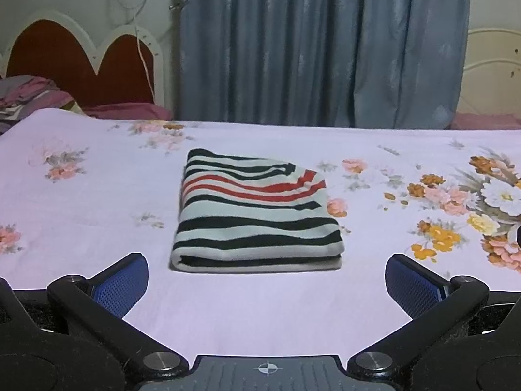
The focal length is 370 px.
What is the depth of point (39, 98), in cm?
137.5
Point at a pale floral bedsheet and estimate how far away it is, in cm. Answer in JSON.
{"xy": [67, 194], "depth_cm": 62.5}
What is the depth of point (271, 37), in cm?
180.4
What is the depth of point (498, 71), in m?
1.984
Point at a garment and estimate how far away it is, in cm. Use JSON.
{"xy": [250, 214], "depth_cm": 52.6}
